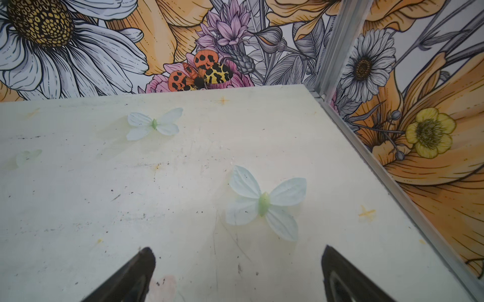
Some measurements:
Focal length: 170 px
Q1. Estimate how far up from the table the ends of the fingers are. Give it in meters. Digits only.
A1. 0.089

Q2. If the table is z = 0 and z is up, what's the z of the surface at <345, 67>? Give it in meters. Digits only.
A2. 0.041

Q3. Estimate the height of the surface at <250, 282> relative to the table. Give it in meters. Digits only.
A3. 0.000

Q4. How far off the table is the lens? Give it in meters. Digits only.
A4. 0.193

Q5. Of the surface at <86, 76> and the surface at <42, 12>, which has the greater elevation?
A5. surface at <42, 12>

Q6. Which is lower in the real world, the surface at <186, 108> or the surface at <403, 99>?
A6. surface at <186, 108>

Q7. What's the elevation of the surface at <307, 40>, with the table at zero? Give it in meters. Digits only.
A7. 0.078

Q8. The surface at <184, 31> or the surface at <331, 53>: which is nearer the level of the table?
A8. surface at <331, 53>

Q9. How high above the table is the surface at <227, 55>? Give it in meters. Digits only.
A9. 0.057

